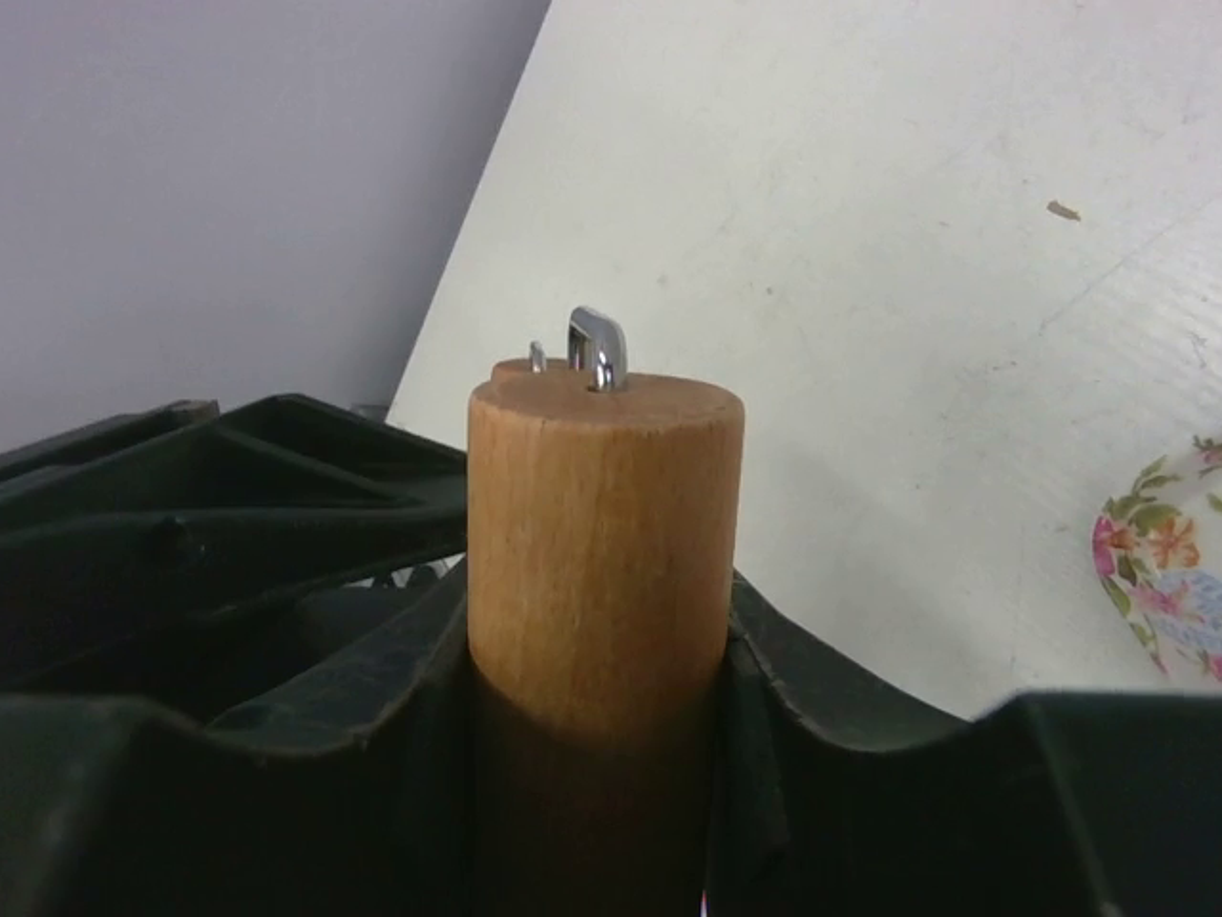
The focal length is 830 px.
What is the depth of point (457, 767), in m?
0.097
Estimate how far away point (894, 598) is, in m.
0.301
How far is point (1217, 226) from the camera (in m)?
0.235
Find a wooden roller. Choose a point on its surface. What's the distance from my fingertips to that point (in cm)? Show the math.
Where the fingertips would meet: pixel (595, 559), depth ≈ 14.9 cm
Wooden roller: pixel (604, 447), depth ≈ 8.6 cm
Forward = object depth - fingertip depth = 8.6 - 14.9 = -6.3 cm
Right of the fingertips ≈ 0.2 cm
Down from the fingertips ≈ -1.9 cm
Total distance = sqrt(forward^2 + right^2 + down^2) = sqrt((-6.3)^2 + 0.2^2 + (-1.9)^2) = 6.6 cm
